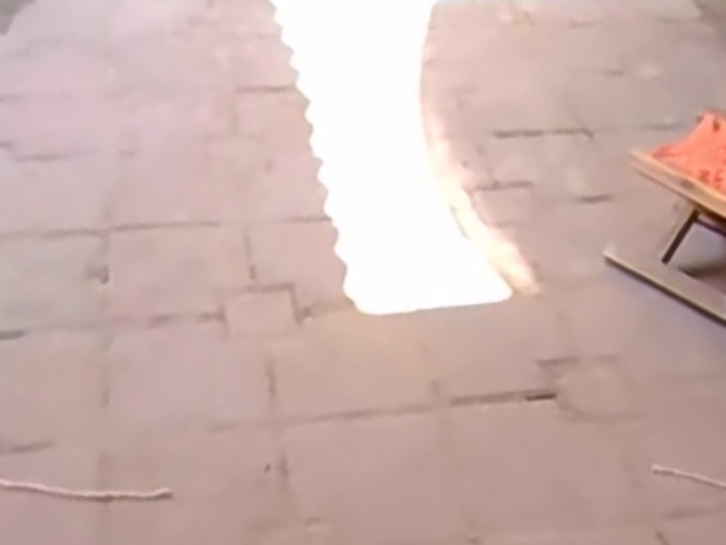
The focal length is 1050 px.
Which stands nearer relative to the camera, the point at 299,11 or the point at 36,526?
the point at 36,526

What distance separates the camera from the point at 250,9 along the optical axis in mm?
2244

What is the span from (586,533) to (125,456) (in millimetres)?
538

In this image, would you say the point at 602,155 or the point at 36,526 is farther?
the point at 602,155

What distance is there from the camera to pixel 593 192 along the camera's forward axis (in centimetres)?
173.4

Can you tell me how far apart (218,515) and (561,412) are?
1.510 ft

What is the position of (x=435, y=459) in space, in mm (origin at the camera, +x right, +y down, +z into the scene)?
(86, 223, 1240)

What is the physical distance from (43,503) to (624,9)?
5.786ft

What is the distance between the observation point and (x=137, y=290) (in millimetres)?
1469

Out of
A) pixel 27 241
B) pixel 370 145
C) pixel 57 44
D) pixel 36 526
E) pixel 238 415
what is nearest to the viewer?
pixel 36 526

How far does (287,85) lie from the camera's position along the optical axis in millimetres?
1984

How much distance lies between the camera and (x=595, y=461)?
126.3 cm

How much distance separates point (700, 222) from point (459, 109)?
50.4 centimetres

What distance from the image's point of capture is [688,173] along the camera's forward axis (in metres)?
1.440

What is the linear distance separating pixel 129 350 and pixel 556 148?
862 millimetres

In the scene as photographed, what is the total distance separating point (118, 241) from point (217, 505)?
528mm

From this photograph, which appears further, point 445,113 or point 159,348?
point 445,113

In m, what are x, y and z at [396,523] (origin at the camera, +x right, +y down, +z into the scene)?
(0.037, 0.280, 1.162)

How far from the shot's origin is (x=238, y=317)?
1.447 m

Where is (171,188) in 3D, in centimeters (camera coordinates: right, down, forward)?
(-30.6, -13.3, 169.2)

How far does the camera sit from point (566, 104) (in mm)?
1994

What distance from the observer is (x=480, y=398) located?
1.346 m

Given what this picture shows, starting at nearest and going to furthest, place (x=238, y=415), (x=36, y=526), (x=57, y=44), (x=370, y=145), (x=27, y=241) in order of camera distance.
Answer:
(x=36, y=526)
(x=238, y=415)
(x=27, y=241)
(x=370, y=145)
(x=57, y=44)
